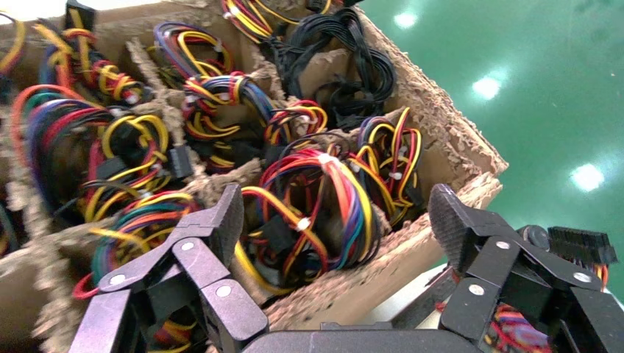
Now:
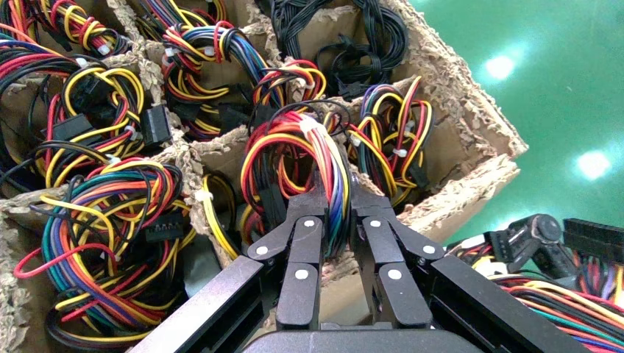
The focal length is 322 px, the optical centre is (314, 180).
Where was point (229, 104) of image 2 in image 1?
[241, 140]
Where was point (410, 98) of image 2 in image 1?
[401, 127]
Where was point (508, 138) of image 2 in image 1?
[490, 158]
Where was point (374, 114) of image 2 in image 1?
[370, 143]
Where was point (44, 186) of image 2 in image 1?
[84, 221]
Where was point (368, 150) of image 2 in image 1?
[367, 175]
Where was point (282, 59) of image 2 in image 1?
[286, 99]
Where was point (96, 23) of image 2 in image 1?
[127, 78]
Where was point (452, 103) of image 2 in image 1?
[438, 129]
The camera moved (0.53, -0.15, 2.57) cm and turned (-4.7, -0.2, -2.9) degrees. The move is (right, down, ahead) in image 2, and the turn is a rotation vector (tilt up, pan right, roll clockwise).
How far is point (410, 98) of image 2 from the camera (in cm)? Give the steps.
In image 1: (401, 127)
Lens distortion: small
Without the rotation = (401, 127) rotated by (4.7, 0.2, 2.9) degrees = (407, 104)
Shift in y = 104 - 98 = 6 px, too small to triangulate
Depth: about 22.0 cm
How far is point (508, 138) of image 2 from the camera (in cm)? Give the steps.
In image 1: (490, 158)
Lens distortion: small
Without the rotation = (490, 158) rotated by (4.7, 0.2, 2.9) degrees = (494, 140)
Shift in x = 494 - 508 = -14 px
Pixels from centre = 494 - 314 = 180 px
Depth = (focal length * move right - pixels from centre * move ahead) / shift = (322 * 0.53 - 180 * 2.57) / (-14) = (170.66 - 462.6) / (-14) = -291.94 / (-14) = 20.9 cm
